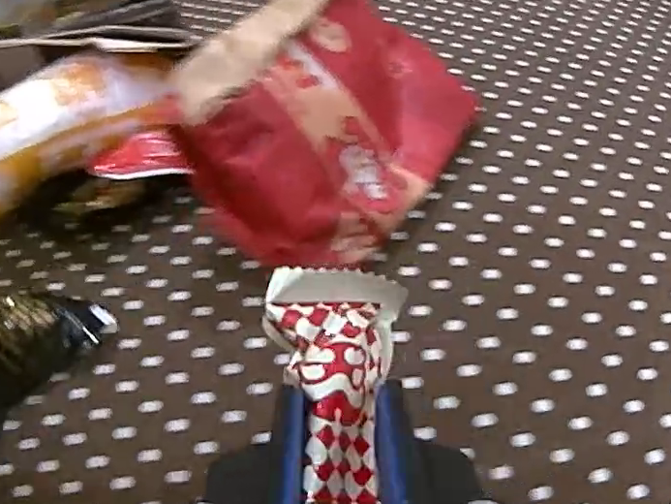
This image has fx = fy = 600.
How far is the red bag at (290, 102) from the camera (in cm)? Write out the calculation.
Real span ≈ 8.3 cm
Edges: (225, 33), (401, 220)
Span in the image = sqrt((401 - 225)^2 + (220 - 33)^2) = 257 px
Depth = focal length * real span / span in the image = 600 * 8.3 / 257 = 19.4 cm
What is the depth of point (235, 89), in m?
0.17
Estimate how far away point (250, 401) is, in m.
0.17
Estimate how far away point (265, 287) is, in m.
0.20
